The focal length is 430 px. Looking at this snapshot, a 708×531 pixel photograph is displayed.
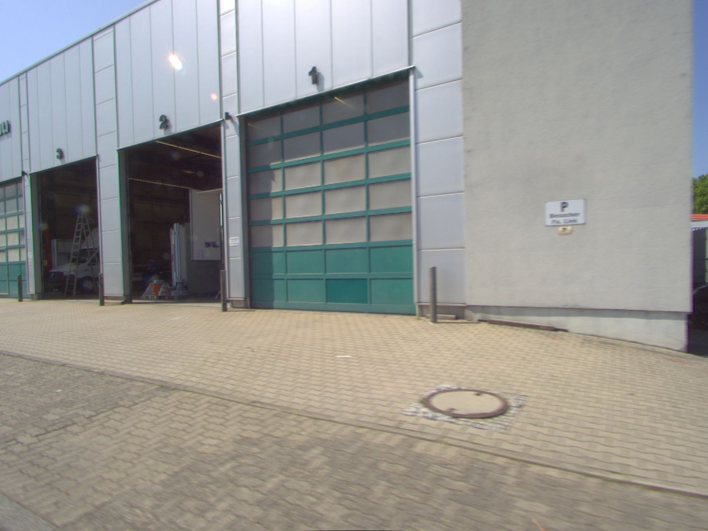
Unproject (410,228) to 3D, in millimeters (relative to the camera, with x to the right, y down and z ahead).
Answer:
(1150, -729, 8869)

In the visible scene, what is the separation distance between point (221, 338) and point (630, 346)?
6.56m

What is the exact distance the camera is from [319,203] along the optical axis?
398 inches

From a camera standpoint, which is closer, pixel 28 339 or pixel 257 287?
pixel 28 339

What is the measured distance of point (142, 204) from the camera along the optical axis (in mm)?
33208

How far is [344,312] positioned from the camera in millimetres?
9703

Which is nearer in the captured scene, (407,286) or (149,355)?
(149,355)

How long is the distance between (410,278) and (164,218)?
101 feet

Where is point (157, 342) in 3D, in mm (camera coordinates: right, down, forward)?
(-3411, 1281, 7486)

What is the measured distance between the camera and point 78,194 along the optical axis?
28.7 metres

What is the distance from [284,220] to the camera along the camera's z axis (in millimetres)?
10608

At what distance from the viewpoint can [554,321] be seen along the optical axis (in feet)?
24.1

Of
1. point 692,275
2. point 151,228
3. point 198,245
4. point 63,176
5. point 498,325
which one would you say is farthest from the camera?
point 151,228

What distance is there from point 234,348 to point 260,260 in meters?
4.66

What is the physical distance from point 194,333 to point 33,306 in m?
9.69

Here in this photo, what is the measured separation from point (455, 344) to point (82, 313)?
34.5 ft

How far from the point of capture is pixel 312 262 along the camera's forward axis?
33.5 feet

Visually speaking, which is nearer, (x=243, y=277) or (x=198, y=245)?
(x=243, y=277)

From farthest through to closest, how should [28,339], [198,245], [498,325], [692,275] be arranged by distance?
[198,245], [28,339], [498,325], [692,275]

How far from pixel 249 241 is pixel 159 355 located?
505 cm

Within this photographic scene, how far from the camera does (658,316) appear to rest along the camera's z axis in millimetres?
6596

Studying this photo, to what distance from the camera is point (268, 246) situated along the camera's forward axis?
10994mm

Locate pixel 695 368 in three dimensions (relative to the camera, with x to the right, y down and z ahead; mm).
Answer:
(4360, 1264, 5551)
